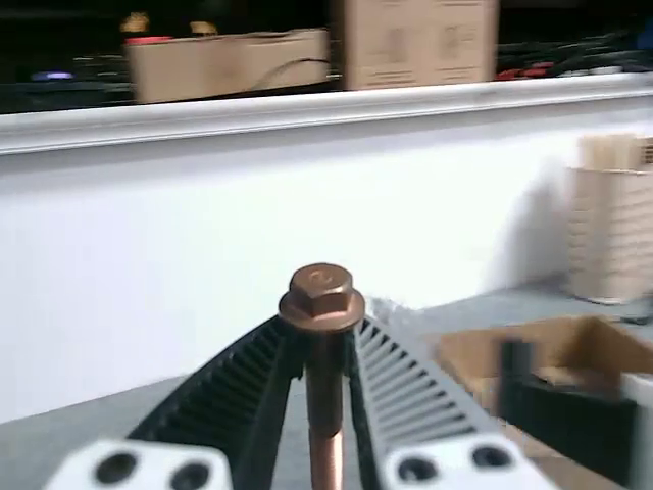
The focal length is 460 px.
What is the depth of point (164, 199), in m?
0.44
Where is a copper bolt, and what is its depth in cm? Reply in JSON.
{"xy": [323, 307], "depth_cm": 11.6}
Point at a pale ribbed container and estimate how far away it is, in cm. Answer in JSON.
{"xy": [611, 230], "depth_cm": 52.9}
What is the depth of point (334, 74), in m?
0.52
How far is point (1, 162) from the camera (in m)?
0.38
